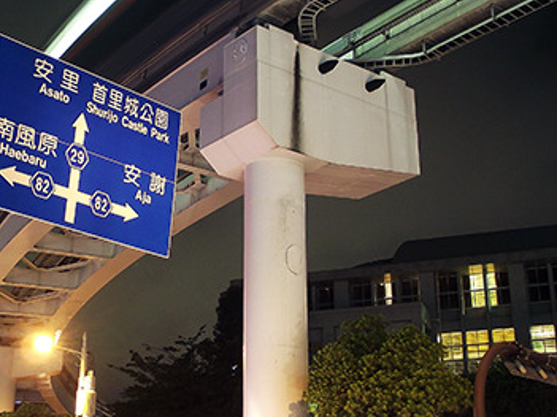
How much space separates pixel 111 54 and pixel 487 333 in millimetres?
42671

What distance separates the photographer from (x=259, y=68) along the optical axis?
18.9 m

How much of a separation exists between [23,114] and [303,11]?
8931 mm

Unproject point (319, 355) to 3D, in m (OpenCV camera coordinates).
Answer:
(0.90, 3.21, 19.06)

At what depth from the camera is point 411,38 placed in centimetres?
2114

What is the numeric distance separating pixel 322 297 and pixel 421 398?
45.6 meters

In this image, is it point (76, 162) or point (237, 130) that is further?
point (237, 130)

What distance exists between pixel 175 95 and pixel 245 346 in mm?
6640

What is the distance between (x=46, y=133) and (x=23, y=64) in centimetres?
113

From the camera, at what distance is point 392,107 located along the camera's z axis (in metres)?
21.5

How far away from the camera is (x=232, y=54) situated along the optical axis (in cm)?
1952

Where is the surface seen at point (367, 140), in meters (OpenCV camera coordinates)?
(2.12, -1.63, 20.75)

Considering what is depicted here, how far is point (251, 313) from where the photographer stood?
19.0m

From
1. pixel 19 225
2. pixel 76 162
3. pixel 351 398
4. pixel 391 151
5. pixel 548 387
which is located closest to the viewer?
pixel 76 162

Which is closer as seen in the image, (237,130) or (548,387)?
(237,130)

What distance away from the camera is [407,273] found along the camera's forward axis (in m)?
62.8

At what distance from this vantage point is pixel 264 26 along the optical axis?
1946cm

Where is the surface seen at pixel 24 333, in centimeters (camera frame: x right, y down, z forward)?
(-1254, 619, 4323)

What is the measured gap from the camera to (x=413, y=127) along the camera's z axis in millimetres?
21868

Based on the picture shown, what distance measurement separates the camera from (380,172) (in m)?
20.8

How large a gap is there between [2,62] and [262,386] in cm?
875

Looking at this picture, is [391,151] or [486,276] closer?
[391,151]

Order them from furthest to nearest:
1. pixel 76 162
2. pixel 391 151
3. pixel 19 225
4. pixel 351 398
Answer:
pixel 19 225
pixel 391 151
pixel 351 398
pixel 76 162
